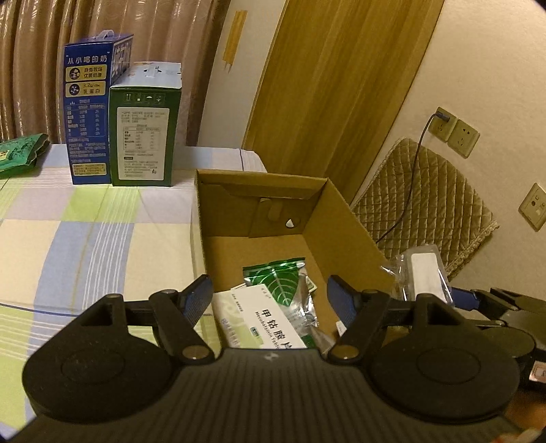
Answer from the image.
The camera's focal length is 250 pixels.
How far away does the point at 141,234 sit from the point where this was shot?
14.7 inches
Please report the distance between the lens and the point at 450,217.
21.6 inches
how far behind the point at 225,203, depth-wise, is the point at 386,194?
14.7 inches
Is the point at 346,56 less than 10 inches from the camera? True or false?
False
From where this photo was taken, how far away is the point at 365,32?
20.4 inches
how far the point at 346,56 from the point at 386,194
17.1 inches
